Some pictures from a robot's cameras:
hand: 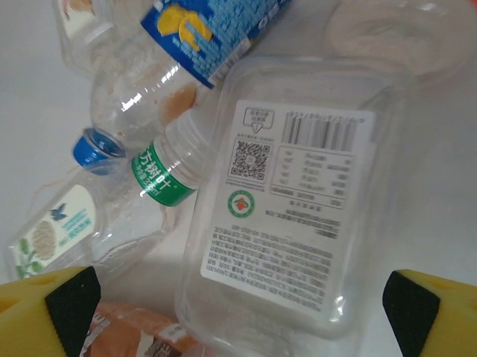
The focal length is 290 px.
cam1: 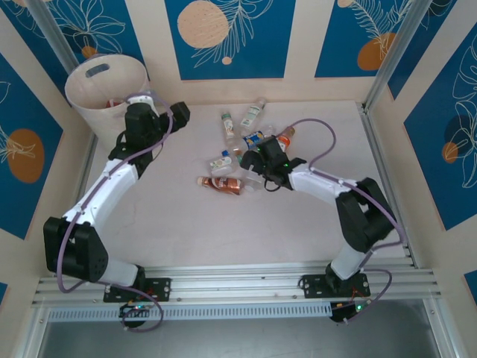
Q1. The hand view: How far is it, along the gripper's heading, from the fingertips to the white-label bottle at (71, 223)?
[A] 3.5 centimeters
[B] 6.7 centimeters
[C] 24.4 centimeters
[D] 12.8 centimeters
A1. [B] 6.7 centimeters

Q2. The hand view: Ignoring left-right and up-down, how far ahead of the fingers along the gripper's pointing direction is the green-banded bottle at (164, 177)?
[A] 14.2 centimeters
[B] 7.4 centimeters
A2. [B] 7.4 centimeters

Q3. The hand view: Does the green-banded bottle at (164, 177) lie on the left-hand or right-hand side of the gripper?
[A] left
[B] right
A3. [A] left

